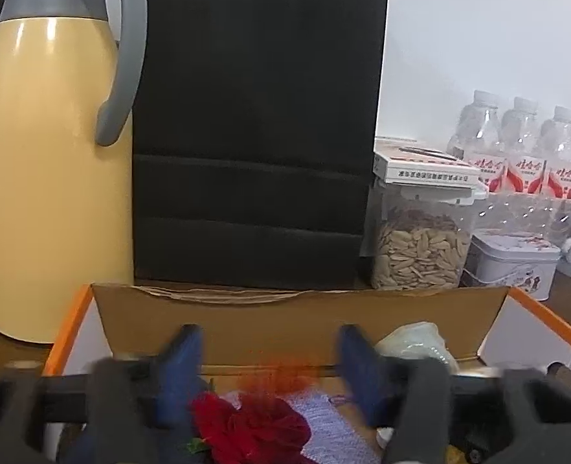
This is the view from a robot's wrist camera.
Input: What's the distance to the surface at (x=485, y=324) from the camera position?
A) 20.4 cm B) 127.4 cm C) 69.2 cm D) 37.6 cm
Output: D) 37.6 cm
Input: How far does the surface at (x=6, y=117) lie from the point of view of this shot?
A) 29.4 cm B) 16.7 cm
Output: A) 29.4 cm
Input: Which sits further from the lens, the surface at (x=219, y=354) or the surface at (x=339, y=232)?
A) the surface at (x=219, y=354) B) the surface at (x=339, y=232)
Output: B) the surface at (x=339, y=232)
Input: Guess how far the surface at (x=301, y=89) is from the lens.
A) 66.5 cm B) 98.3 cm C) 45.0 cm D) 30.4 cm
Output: C) 45.0 cm
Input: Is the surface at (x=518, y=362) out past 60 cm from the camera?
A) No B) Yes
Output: A) No
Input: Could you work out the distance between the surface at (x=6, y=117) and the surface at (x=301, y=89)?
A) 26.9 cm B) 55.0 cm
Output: A) 26.9 cm
